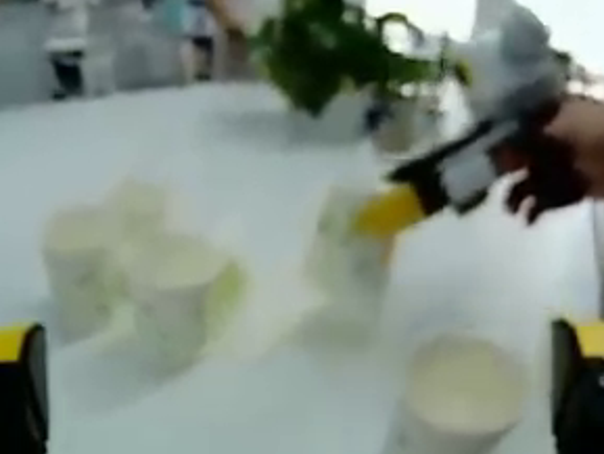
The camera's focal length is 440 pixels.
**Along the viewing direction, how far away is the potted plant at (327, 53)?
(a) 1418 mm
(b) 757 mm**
b

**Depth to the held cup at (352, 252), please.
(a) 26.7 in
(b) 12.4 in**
b

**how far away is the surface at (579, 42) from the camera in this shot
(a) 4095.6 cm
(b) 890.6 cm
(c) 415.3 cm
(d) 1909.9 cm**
c

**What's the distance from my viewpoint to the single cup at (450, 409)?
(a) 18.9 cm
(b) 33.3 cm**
a

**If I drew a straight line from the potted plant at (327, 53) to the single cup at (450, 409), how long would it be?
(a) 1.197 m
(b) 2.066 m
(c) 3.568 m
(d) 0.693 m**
d

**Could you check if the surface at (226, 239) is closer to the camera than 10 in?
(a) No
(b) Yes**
a

